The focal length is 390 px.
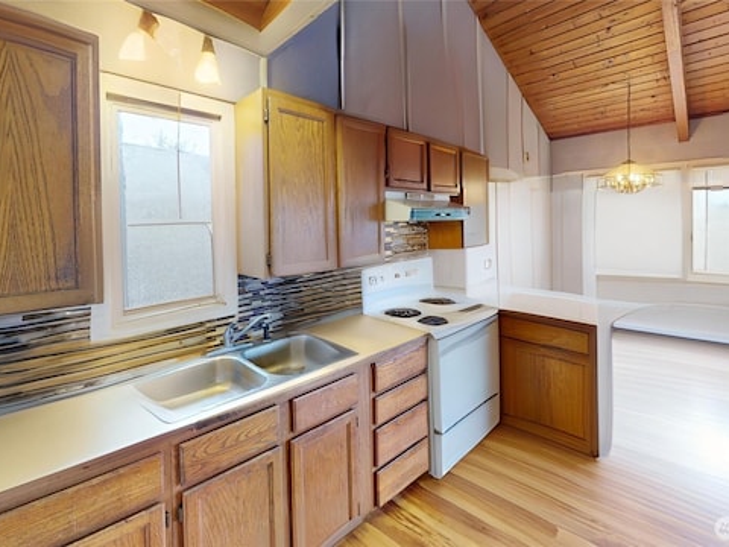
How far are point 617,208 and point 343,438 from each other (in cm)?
543

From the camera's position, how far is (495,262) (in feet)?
10.9

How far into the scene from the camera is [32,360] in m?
1.32

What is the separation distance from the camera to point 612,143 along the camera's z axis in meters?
5.04

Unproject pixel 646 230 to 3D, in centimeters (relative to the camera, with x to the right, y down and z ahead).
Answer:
(370, -57, 532)

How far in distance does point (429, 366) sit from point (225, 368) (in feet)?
3.69

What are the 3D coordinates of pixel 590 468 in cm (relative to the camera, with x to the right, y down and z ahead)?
(136, 119, 243)

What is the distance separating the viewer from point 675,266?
5152mm

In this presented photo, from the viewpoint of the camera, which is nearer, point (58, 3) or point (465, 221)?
point (58, 3)

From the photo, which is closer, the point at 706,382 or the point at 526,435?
the point at 526,435

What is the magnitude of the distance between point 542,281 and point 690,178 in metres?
3.27

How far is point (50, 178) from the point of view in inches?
41.5

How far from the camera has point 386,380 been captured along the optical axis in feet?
6.42

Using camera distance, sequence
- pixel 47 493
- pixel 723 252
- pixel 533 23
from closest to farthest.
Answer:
pixel 47 493, pixel 533 23, pixel 723 252

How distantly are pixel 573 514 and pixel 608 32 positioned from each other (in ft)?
12.9

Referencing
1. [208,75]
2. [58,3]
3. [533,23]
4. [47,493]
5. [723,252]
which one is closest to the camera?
[47,493]

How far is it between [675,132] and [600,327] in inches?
139

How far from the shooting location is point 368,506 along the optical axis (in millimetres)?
1902

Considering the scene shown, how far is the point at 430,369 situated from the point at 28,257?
6.19 ft

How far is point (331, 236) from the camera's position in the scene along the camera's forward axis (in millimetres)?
2017

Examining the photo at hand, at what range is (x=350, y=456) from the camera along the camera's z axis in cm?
176

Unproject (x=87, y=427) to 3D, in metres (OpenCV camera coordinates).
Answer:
(-0.87, 0.48, 1.16)
